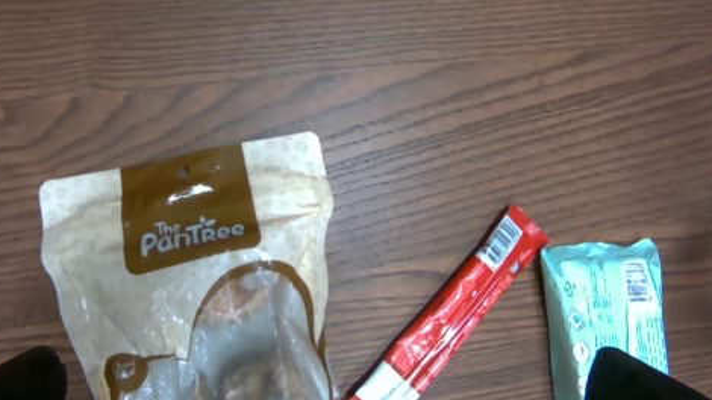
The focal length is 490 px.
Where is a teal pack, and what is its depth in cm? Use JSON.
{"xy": [605, 282], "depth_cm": 29.6}
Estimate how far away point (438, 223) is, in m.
0.30
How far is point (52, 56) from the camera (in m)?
0.28
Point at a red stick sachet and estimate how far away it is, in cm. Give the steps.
Pixel: (418, 353)
Opposite edges: (428, 305), (465, 335)
Size in pixels = sqrt((465 - 428)**2 + (335 - 305)**2) = 48 px
True size ~ 2.9 cm
Distance from the camera = focal length * true size / size in pixels = 490 * 2.9 / 48 = 29.6 cm
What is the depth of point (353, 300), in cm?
29.2
